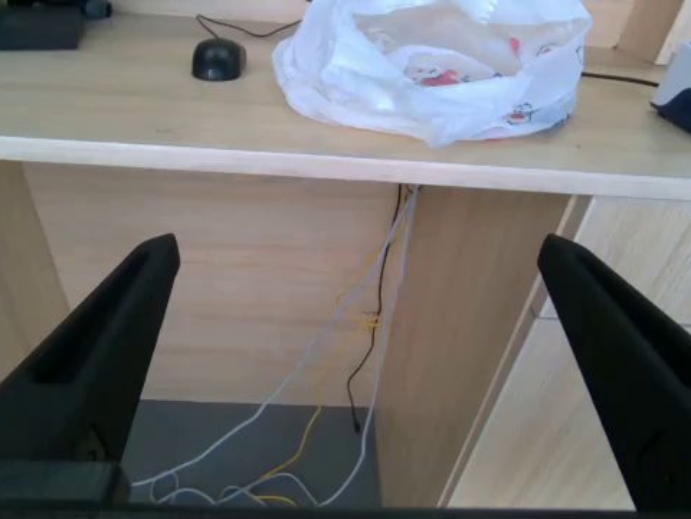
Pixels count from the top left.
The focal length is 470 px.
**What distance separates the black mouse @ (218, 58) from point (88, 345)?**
44.2 centimeters

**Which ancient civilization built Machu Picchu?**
The Inca

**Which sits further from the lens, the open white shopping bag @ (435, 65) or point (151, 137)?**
the open white shopping bag @ (435, 65)

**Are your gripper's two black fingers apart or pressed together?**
They are spread wide apart.

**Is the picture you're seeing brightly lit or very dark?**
Brightly lit

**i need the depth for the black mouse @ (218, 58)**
46.6 centimeters

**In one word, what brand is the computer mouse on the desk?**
Unknown

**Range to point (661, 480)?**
8.5 centimeters

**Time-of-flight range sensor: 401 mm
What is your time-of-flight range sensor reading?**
401 mm

